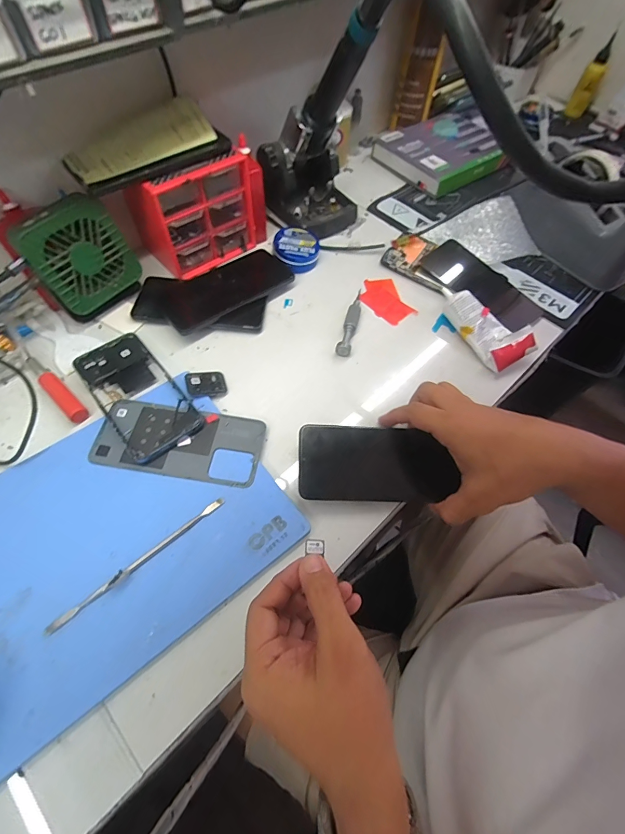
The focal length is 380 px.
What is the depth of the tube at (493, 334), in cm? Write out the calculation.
Opposite edges: (443, 288), (510, 367)
Real size across the view ~ 12.4 cm
Size in the image = sqrt((510 - 443)**2 + (367 - 288)**2) = 104 px
Depth = focal length * real size / size in the image = 380 * 12.4 / 104 = 45.3 cm
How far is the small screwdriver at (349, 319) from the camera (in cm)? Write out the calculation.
Opposite edges: (359, 290), (341, 357)
Real size across the view ~ 8.6 cm
Size in the image = sqrt((359 - 341)**2 + (357 - 290)**2) = 69 px
Depth = focal length * real size / size in the image = 380 * 8.6 / 69 = 47.4 cm
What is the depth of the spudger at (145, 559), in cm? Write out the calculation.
Opposite edges: (45, 633), (222, 499)
Real size across the view ~ 18.6 cm
Size in the image = sqrt((222 - 45)**2 + (633 - 499)**2) = 222 px
Depth = focal length * real size / size in the image = 380 * 18.6 / 222 = 31.8 cm
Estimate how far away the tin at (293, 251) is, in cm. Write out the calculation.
Opposite edges: (272, 249), (320, 249)
Real size across the view ~ 6.4 cm
Size in the image = 320 - 272 = 48 px
Depth = focal length * real size / size in the image = 380 * 6.4 / 48 = 50.7 cm
